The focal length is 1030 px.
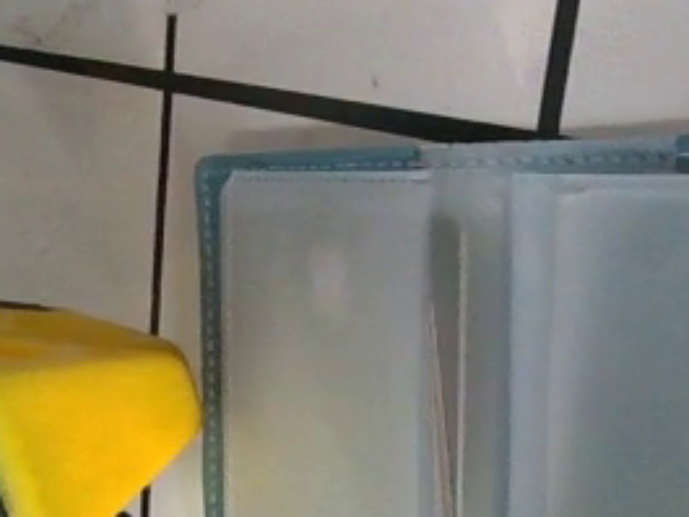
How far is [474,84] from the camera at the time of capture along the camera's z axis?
15.1cm

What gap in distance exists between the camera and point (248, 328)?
0.183 meters

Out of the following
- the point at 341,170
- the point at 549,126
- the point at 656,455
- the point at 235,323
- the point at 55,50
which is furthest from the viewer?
the point at 55,50

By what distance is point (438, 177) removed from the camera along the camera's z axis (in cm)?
14.5

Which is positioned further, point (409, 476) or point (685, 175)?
point (409, 476)

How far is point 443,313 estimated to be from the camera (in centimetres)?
14.5

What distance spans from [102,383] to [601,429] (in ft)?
0.265

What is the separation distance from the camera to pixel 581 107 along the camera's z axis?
0.447ft

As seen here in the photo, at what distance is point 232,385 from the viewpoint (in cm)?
18.9

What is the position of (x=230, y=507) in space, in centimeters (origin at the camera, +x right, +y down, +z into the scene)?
(-2.1, 4.6, 18.8)

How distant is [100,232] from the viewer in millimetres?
242

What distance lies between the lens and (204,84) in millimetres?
206

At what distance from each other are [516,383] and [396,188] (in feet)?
0.113

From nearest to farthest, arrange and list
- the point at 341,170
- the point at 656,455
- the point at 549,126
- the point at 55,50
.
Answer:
the point at 656,455
the point at 549,126
the point at 341,170
the point at 55,50

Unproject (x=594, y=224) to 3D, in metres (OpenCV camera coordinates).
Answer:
(0.031, -0.004, 0.129)

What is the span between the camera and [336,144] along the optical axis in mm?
176

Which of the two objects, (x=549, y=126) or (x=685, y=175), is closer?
(x=685, y=175)

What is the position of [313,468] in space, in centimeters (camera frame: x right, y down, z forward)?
(-0.5, 3.5, 16.9)

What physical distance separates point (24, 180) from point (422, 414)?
0.519 feet

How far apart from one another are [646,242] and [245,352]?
84 millimetres

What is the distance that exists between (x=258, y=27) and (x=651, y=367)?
0.337 feet

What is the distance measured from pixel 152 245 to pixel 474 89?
0.096 meters

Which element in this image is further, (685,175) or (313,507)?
(313,507)
